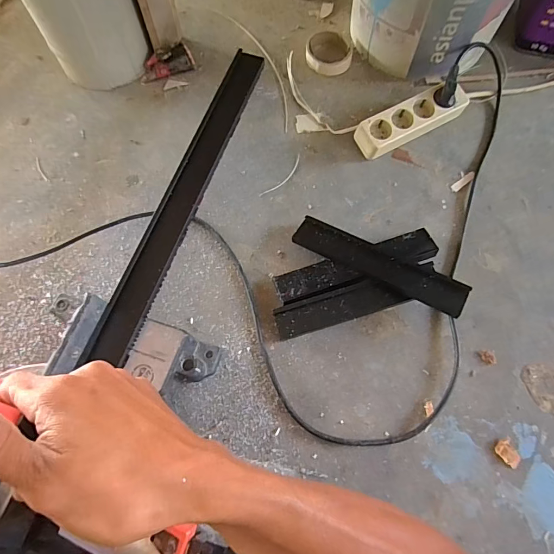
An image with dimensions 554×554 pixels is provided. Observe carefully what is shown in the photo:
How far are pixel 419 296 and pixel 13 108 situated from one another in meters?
0.771

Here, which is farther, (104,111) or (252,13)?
(252,13)

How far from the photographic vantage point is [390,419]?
1.723ft

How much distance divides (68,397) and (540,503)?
0.562m

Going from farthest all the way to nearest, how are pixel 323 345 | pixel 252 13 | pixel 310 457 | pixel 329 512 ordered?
1. pixel 252 13
2. pixel 323 345
3. pixel 310 457
4. pixel 329 512

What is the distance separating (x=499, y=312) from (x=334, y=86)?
0.490 metres

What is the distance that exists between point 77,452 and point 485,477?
507mm

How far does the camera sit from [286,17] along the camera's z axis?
31.53 inches

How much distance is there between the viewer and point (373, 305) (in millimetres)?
578

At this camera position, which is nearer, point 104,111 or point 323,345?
point 323,345

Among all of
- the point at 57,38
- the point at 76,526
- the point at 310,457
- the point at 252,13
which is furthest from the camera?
the point at 252,13

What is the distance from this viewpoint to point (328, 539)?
22.9 cm

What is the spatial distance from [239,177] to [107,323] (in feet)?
1.059

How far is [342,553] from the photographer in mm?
229

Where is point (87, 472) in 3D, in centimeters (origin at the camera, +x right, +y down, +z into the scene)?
(-8.7, 8.9, 18.0)

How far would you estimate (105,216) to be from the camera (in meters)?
0.643

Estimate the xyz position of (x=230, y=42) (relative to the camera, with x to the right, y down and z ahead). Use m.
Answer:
(-0.091, -0.463, 0.775)

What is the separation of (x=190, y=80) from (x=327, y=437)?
0.664 m

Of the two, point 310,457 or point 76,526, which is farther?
point 310,457

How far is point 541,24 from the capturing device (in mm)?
706

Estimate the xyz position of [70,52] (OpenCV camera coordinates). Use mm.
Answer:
(-351, -381, 668)

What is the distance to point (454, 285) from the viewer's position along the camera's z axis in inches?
21.40

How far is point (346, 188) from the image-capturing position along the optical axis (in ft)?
2.159
